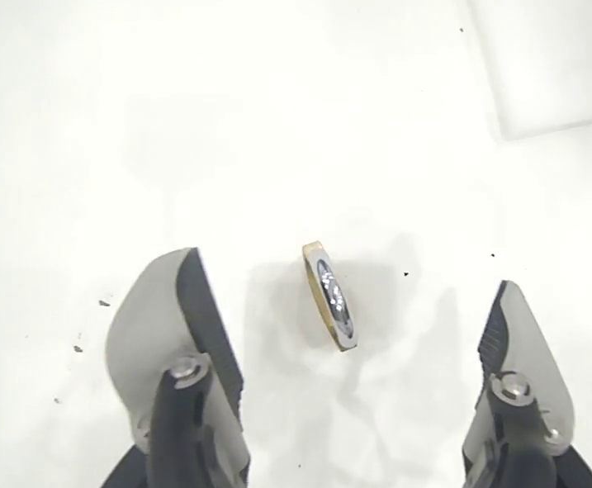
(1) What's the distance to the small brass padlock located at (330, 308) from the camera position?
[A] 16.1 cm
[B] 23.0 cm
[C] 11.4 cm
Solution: [A] 16.1 cm
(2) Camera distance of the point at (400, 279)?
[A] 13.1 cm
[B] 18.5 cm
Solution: [B] 18.5 cm
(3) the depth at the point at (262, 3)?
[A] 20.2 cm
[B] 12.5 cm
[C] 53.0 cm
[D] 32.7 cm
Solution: [A] 20.2 cm
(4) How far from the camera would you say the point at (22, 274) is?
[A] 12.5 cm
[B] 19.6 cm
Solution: [B] 19.6 cm
